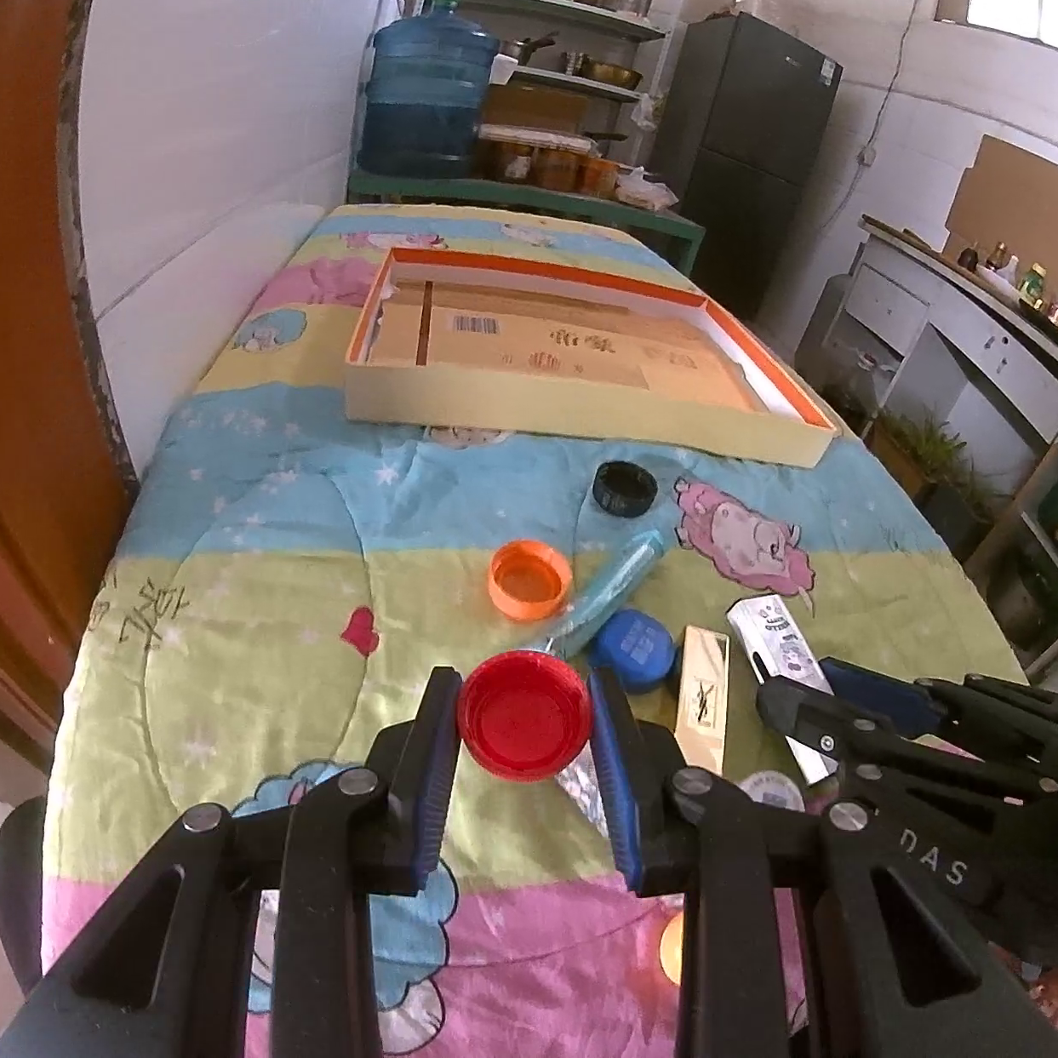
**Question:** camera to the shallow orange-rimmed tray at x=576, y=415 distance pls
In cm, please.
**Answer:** Somewhere near 26.7 centimeters.

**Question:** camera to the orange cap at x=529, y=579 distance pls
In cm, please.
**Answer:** Somewhere near 19.9 centimeters.

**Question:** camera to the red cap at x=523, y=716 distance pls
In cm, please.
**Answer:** Somewhere near 11.1 centimeters.

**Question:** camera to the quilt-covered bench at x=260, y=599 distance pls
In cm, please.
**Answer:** Somewhere near 17.0 centimeters.

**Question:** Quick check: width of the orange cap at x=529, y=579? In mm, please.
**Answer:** 31 millimeters or so.

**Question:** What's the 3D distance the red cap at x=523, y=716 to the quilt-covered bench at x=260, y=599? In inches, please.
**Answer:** Roughly 4.4 inches in a straight line.

